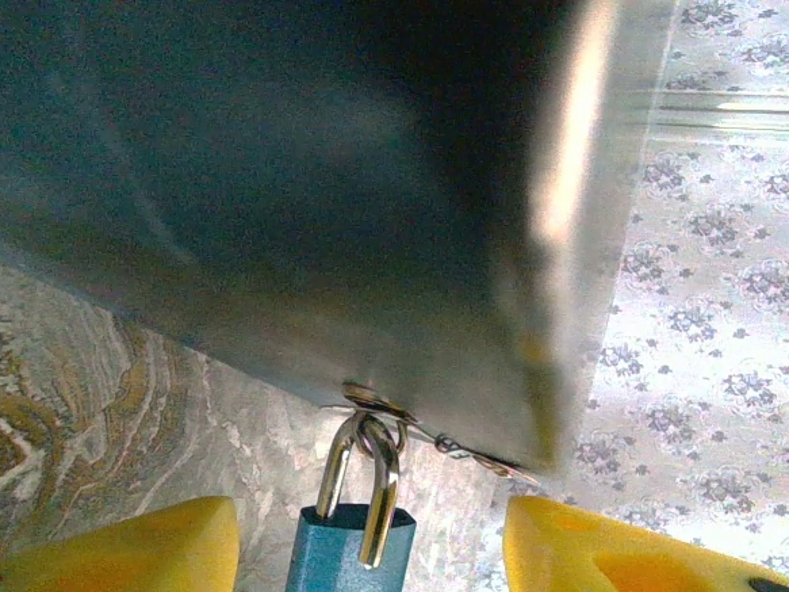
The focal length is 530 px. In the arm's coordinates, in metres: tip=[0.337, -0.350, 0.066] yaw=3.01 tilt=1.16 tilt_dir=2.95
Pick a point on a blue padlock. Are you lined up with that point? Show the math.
Blue padlock: at (344, 576)
Where the gripper would land if lowered vertically: (158, 448)
Offset right in the image ≈ -0.001 m
Offset up in the image ≈ -0.015 m
Image right, in the arm's axes = (cos(yaw), sin(yaw)) = (cos(3.01), sin(3.01)) = (-0.991, 0.131)
Image up, in the arm's axes = (-sin(yaw), cos(yaw)) = (-0.131, -0.991)
Move = offset right × image right + offset up × image up = -0.001 × (-0.991, 0.131) + (-0.015) × (-0.131, -0.991) = (0.003, 0.015) m
New position = tip + move = (0.337, -0.350) + (0.003, 0.015) = (0.340, -0.335) m
Distance to move = √(0.003² + 0.015²) = 0.015 m
Lined up (within 0.02 m)? 0.015 < 0.02, so yes
